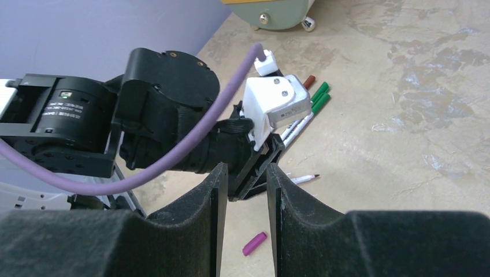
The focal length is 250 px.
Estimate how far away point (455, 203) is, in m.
0.276
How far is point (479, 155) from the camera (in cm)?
28.4
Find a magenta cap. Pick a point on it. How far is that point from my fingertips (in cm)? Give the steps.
Where the fingertips would meet: pixel (247, 168), depth ≈ 15.0 cm
Magenta cap: pixel (256, 242), depth ≈ 36.5 cm
Ahead = object depth - fingertip depth = 36.5 - 15.0 = 21.5 cm
Right of the fingertips ≈ 1.1 cm
Down from the fingertips ≈ 13.1 cm
Distance = √(ahead² + right² + down²) = √(21.5² + 1.1² + 13.1²) = 25.2 cm
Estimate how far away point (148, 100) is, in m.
0.179
